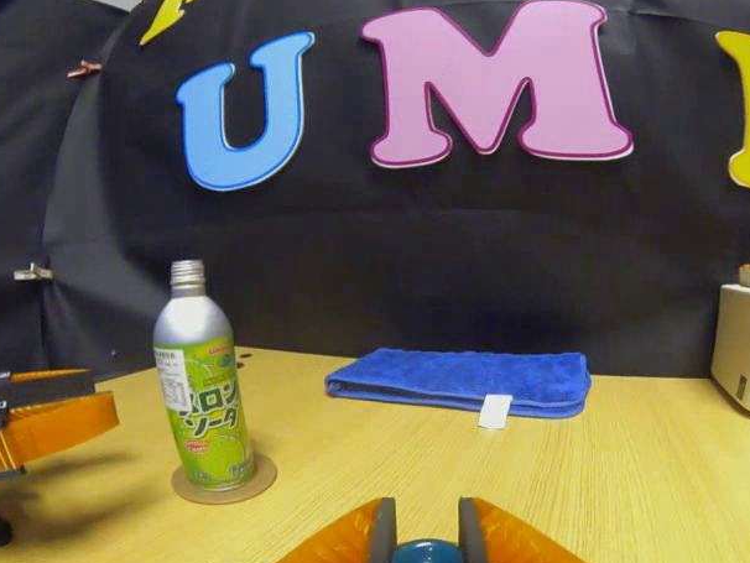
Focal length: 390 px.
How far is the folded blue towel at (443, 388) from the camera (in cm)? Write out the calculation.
Actual size: about 37.6 cm
Endpoints: (325, 386), (588, 392)
Size in the image = sqrt((588 - 325)^2 + (392 - 386)^2) = 263 px
Depth = focal length * actual size / size in the image = 390 * 37.6 / 263 = 55.8 cm
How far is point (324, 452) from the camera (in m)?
0.381
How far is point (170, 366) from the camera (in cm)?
24.9
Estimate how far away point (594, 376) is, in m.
0.622
